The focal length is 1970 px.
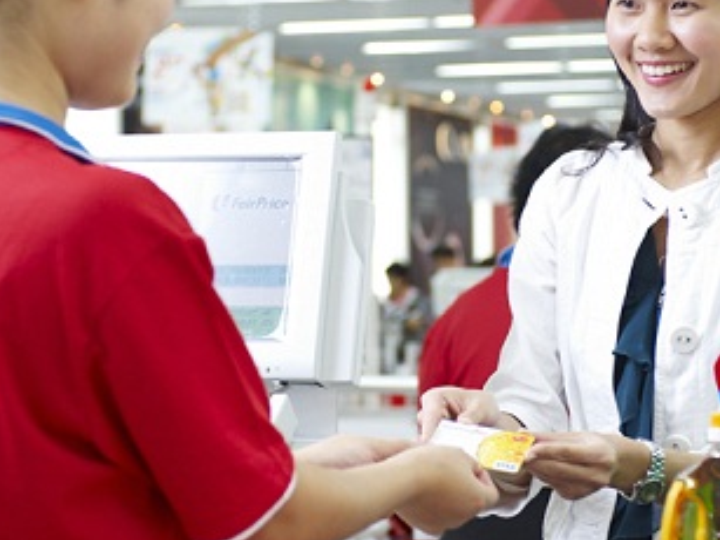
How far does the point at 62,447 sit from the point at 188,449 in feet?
0.31

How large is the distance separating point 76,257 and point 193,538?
0.24 m

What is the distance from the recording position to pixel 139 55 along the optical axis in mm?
1621

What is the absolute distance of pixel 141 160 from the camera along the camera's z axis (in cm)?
258

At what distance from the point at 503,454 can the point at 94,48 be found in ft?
2.00

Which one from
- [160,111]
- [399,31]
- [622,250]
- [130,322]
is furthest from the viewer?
[399,31]

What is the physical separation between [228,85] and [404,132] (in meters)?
11.5

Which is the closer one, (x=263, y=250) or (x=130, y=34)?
(x=130, y=34)

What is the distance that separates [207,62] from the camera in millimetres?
15364

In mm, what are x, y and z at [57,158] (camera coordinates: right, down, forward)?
(-228, -84, 1495)

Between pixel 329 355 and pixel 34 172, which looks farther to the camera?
pixel 329 355

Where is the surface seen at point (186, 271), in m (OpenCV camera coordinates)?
(-0.13, 0.00, 1.47)

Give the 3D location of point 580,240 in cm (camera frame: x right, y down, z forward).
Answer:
(27, -4, 243)

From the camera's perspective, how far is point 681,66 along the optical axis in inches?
90.9

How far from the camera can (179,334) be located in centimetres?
146

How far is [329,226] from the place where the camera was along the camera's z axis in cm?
242

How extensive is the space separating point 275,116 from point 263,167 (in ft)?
63.7

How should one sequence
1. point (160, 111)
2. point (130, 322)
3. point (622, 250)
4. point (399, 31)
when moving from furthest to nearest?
1. point (399, 31)
2. point (160, 111)
3. point (622, 250)
4. point (130, 322)

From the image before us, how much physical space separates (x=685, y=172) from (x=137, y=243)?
1.12m

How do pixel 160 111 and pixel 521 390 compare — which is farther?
pixel 160 111

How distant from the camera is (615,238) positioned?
2.39m

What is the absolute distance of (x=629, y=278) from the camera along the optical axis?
2357 mm

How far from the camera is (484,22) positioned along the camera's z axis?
870 centimetres
